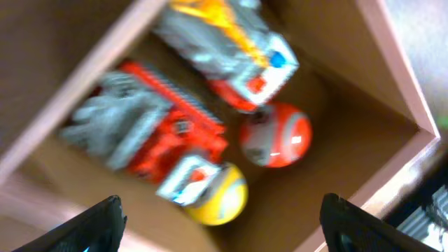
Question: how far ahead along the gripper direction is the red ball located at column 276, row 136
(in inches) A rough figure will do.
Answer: 3 inches.

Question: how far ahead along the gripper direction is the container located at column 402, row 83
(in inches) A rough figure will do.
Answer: 3 inches.

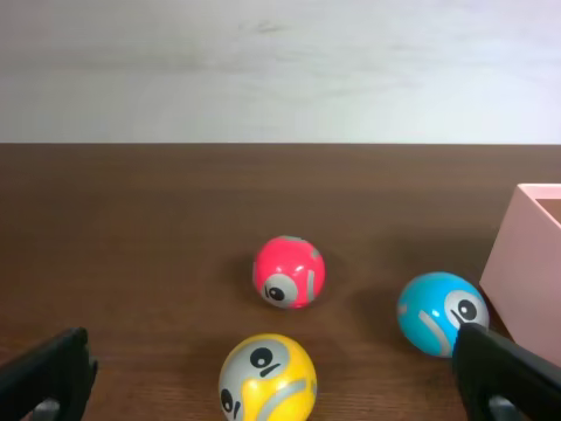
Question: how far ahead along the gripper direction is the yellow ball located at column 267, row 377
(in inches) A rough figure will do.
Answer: 3 inches.

